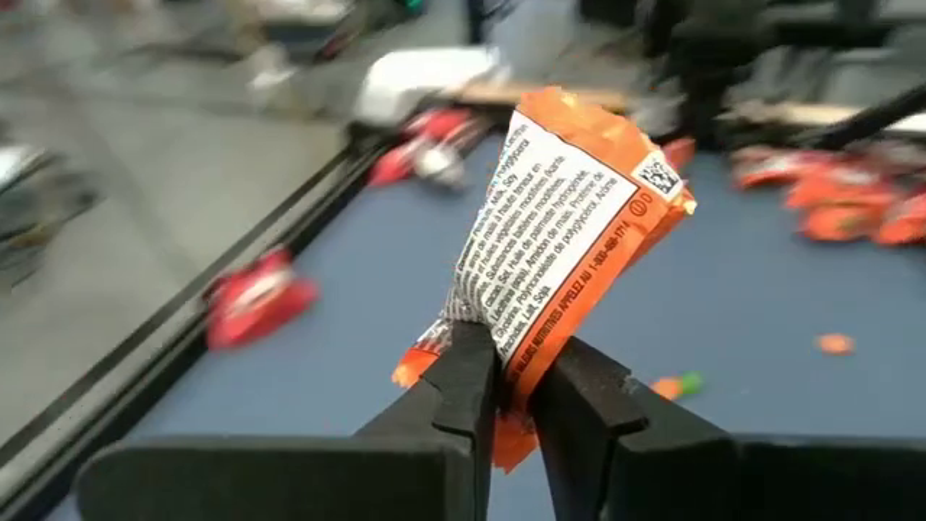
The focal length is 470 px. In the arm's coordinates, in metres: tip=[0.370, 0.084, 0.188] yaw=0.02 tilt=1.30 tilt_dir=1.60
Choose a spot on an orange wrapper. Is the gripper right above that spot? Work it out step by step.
Orange wrapper: at (589, 197)
Spot straight below the gripper: (510, 346)
Error right in the image ≈ 0.014 m
Error up in the image ≈ -0.004 m
Image right, in the arm's axes = (cos(yaw), sin(yaw)) = (cos(0.02), sin(0.02)) = (1.000, 0.020)
Image up, in the arm's axes = (-sin(yaw), cos(yaw)) = (-0.020, 1.000)
Move = error right * image right + error up * image up = 0.014 * (1.000, 0.020) + (-0.004) * (-0.020, 1.000) = (0.014, -0.004) m
New position = tip + move = (0.370, 0.084) + (0.014, -0.004) = (0.384, 0.080) m
Distance to move = sqrt(0.014^2 + (-0.004)^2) = 0.015 m
Lined up (within 0.02 m)? 0.015 < 0.02, so yes
